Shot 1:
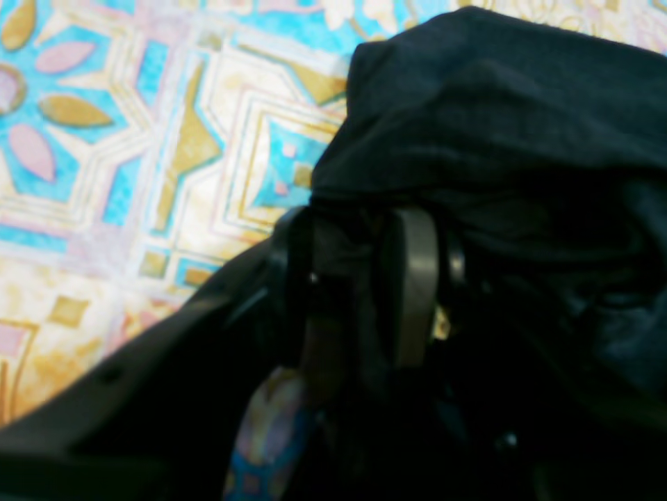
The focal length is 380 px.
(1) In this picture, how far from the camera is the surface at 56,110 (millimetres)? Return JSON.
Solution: {"result_mm": 115}
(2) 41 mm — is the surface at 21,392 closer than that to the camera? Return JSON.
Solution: {"result": false}
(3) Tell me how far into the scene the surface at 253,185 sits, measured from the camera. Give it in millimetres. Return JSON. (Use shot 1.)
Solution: {"result_mm": 122}
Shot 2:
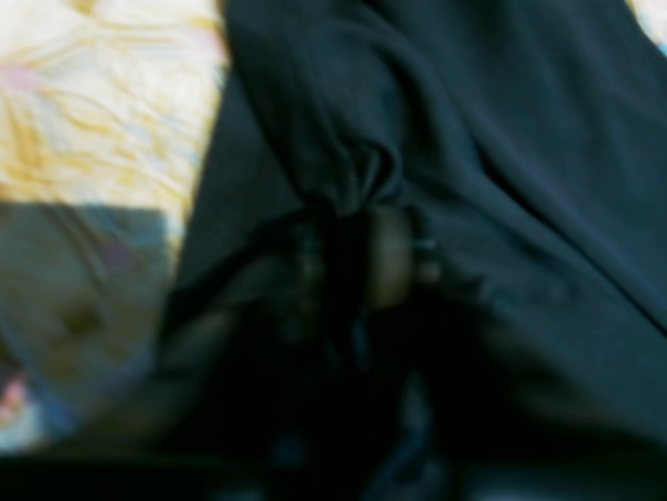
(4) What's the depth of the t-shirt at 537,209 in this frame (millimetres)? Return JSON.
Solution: {"result_mm": 145}
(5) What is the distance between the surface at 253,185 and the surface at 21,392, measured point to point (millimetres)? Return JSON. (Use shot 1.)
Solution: {"result_mm": 80}
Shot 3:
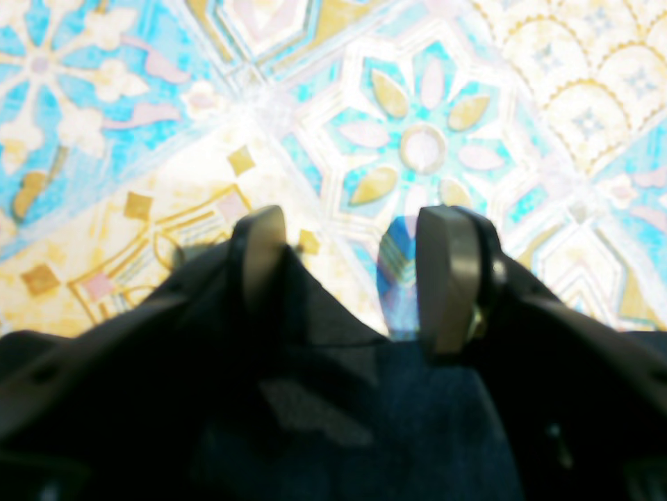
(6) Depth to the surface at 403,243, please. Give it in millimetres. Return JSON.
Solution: {"result_mm": 123}
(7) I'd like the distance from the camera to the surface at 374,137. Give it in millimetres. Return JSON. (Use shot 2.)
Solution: {"result_mm": 114}
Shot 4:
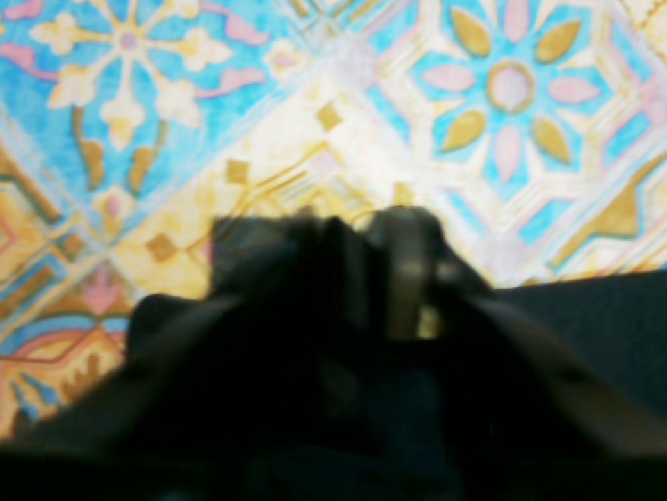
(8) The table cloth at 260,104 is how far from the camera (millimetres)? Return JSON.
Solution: {"result_mm": 111}
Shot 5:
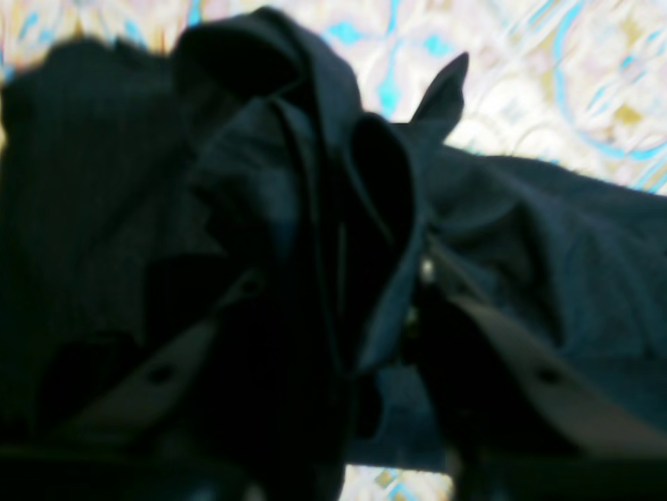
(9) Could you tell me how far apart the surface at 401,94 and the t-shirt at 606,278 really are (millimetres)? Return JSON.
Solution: {"result_mm": 116}
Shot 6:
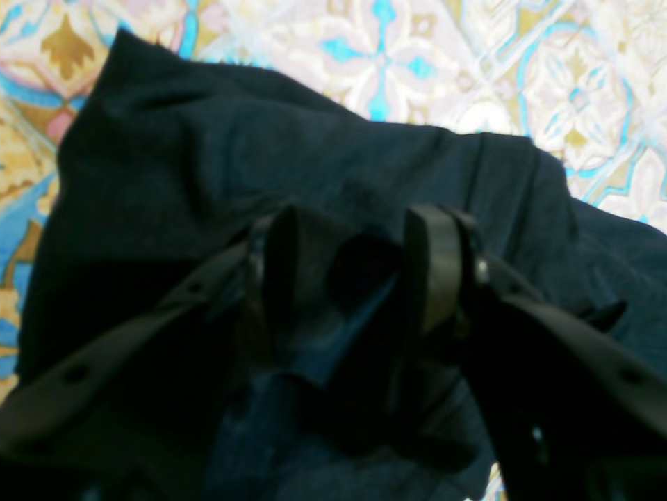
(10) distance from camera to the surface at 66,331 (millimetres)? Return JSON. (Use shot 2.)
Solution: {"result_mm": 95}
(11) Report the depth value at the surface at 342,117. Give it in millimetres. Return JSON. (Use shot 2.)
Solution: {"result_mm": 110}
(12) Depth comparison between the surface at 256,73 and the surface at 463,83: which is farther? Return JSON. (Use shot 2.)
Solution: {"result": "surface at 463,83"}
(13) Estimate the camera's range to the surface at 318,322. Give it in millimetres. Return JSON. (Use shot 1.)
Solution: {"result_mm": 106}
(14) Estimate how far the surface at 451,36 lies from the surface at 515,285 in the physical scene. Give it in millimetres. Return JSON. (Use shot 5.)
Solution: {"result_mm": 115}
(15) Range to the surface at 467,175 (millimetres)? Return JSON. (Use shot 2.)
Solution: {"result_mm": 130}
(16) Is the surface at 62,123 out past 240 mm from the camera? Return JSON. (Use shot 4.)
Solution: {"result": false}
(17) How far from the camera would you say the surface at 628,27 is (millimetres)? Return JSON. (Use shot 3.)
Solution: {"result_mm": 137}
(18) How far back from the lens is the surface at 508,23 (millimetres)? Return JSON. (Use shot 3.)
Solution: {"result_mm": 133}
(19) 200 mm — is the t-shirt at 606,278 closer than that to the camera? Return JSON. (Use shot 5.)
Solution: {"result": true}
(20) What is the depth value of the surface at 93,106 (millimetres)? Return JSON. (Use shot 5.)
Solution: {"result_mm": 137}
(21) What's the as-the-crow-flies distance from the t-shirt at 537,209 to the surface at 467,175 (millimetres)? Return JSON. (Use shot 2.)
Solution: {"result_mm": 38}
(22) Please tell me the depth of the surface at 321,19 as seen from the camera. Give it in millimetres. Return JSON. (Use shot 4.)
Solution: {"result_mm": 111}
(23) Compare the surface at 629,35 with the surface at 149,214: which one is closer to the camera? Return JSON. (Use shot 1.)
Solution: {"result": "surface at 149,214"}
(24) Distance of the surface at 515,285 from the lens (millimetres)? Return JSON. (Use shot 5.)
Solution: {"result_mm": 145}
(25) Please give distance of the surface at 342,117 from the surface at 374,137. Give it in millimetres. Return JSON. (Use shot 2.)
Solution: {"result_mm": 12}
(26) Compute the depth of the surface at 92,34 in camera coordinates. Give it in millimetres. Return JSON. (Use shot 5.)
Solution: {"result_mm": 153}
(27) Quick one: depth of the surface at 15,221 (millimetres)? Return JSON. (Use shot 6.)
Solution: {"result_mm": 140}
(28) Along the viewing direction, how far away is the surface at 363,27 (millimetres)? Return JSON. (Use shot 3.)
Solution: {"result_mm": 129}
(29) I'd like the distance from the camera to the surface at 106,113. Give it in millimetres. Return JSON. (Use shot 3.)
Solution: {"result_mm": 121}
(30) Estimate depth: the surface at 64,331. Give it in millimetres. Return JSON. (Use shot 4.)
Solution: {"result_mm": 111}
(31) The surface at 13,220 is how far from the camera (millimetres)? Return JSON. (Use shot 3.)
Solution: {"result_mm": 116}
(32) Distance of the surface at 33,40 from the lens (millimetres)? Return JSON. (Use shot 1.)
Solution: {"result_mm": 118}
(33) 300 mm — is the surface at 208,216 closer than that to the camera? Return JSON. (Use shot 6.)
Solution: {"result": true}
